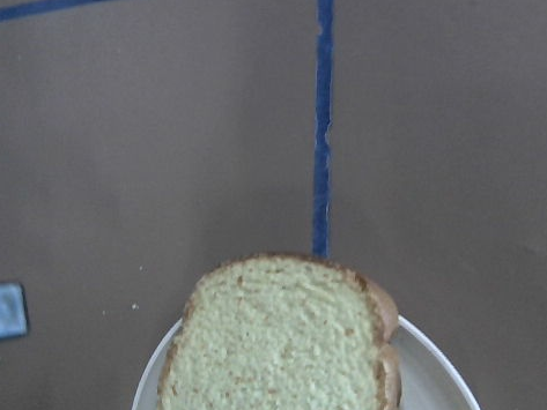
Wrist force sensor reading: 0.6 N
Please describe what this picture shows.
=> Sliced bread sits on a white plate at the bottom of the view, on a dark brownish-grey surface marked with blue lines, with a small light blue object at the left edge.
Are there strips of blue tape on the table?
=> Yes, there are strips of blue tape on the table.
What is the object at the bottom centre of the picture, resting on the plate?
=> It is sliced bread, with a slice lying flat on top.
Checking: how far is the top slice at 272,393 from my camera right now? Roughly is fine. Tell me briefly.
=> Depth: 9 in.
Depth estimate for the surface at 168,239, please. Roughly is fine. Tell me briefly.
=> Looks like 13 in.
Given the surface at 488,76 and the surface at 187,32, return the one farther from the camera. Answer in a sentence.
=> The surface at 187,32 is more distant.
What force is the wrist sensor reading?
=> The wrist force sensor reads 0.6 N.
